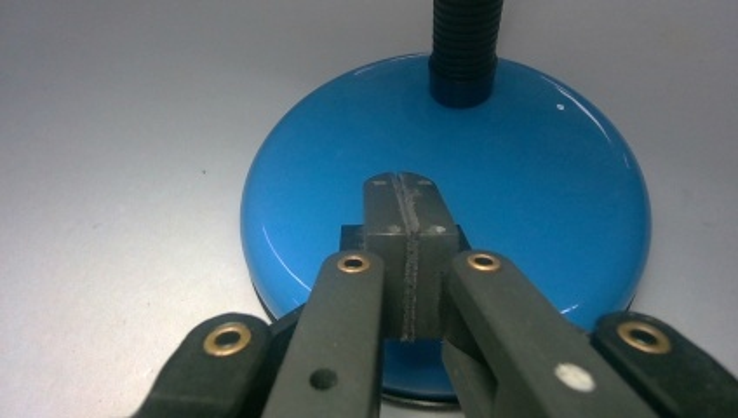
**Question:** Is the spot at pixel (683, 182) nearer to the point the photo was taken from than the spot at pixel (634, 255)? True or false?
**Answer:** False.

**Question:** Is the spot at pixel (114, 96) nearer to the point the photo was taken from than the spot at pixel (538, 256)? True or false?
**Answer:** False.

**Question:** Is the spot at pixel (176, 94) nearer to the point the photo was taken from than the spot at pixel (604, 84)? True or false?
**Answer:** False.

**Question:** Find the depth of the spot at pixel (100, 63). Roughly is fine.
**Answer:** 9 inches.

**Question:** Tell me the distance between the spot at pixel (683, 182) and the spot at pixel (114, 96). Roughly is fine.
**Answer:** 11 inches.

